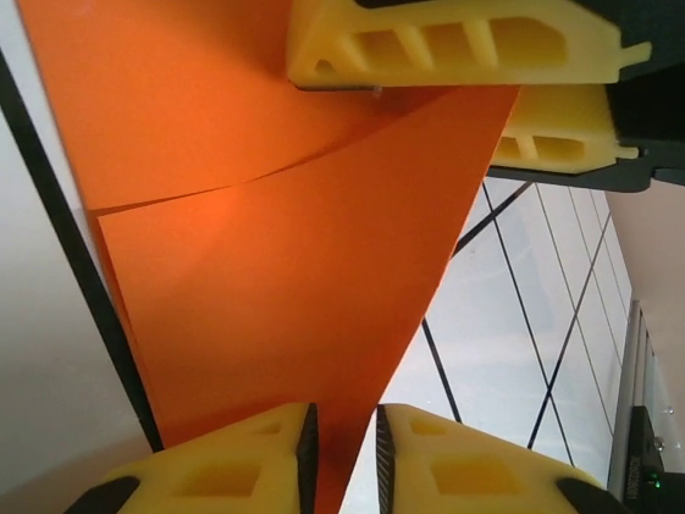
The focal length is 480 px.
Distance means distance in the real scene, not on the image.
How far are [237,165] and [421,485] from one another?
2.98 inches

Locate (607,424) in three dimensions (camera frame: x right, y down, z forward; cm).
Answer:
(19.1, 12.1, 34.9)

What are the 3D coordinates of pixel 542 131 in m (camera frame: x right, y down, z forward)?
(0.037, -0.023, 0.089)

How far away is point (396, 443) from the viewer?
2.92 inches

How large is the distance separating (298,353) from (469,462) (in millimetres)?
48

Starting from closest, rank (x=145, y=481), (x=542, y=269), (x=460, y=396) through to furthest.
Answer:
1. (x=145, y=481)
2. (x=460, y=396)
3. (x=542, y=269)

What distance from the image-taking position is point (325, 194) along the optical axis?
0.12m

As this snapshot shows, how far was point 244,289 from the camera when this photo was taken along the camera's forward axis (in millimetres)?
105

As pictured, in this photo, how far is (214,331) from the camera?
9.8 cm

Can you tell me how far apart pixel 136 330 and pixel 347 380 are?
0.05 m

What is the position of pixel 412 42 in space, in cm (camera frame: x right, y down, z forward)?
(1.1, -3.3, 7.4)

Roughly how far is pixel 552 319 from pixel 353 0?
10.45 inches

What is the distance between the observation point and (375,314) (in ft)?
0.36

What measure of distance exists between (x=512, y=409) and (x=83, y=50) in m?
0.21

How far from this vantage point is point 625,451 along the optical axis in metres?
0.38

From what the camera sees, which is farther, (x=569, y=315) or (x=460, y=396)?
(x=569, y=315)

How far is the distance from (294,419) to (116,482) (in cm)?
2.9

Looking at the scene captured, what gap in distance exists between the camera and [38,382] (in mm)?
73

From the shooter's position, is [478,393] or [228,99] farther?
[478,393]

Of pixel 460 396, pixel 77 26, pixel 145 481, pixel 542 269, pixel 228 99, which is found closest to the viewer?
pixel 145 481

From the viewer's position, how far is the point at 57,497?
0.07 meters

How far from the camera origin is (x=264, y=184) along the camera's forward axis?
0.11 meters
